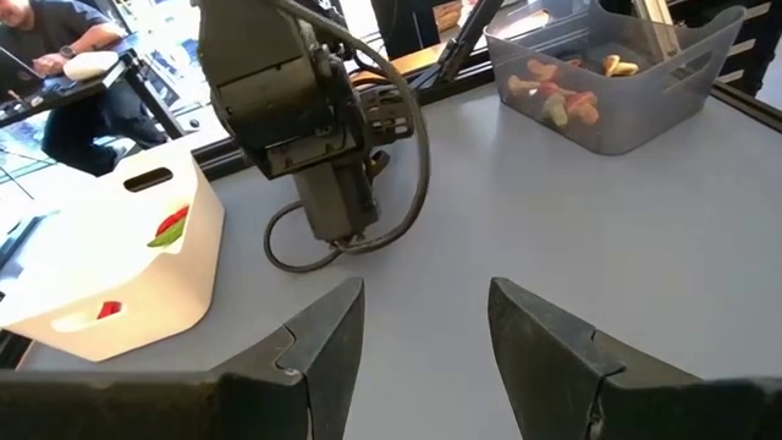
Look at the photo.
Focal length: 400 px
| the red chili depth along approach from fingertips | 13.0 inches |
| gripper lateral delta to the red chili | left: 10.4 inches |
